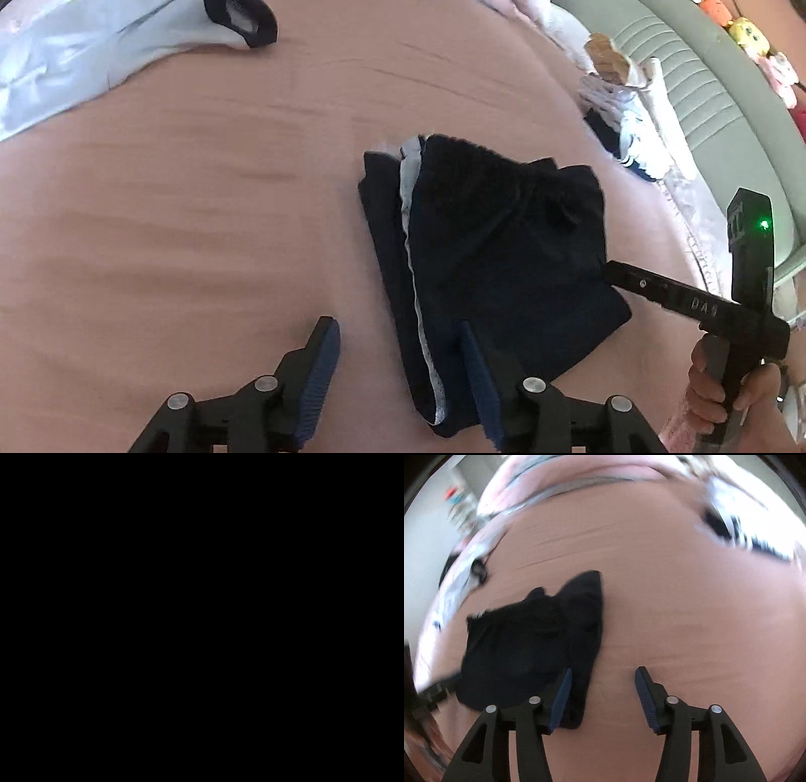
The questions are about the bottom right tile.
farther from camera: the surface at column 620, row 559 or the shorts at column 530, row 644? surface at column 620, row 559
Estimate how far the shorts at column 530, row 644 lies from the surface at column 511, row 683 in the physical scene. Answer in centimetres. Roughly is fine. 5
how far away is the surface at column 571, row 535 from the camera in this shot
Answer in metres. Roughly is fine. 0.25
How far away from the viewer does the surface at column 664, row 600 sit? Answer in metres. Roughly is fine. 0.15
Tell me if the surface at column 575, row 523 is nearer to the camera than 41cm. yes
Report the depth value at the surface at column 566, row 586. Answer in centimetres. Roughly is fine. 18
